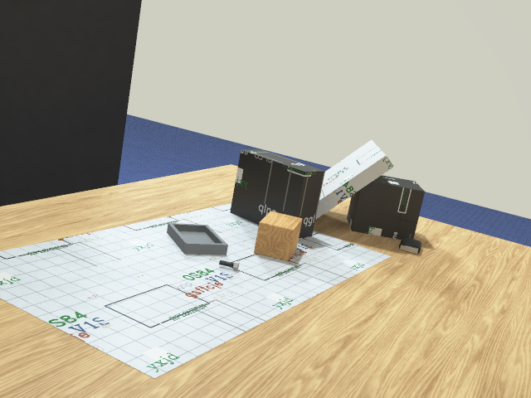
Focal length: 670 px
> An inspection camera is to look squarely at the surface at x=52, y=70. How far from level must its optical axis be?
0 deg
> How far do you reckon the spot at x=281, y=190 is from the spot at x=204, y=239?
14.8 cm
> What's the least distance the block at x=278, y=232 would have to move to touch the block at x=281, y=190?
3.2 cm
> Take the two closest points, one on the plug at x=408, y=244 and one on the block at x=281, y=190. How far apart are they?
12.8 cm
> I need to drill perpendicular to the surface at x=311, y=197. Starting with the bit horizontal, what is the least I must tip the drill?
0 deg
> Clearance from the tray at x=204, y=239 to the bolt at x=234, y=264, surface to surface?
3.4 cm
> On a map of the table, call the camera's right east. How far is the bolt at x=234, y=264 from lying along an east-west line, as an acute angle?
10 deg
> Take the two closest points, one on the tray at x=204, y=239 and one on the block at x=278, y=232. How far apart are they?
4.0 cm
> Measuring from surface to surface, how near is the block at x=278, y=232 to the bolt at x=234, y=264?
6.8 cm
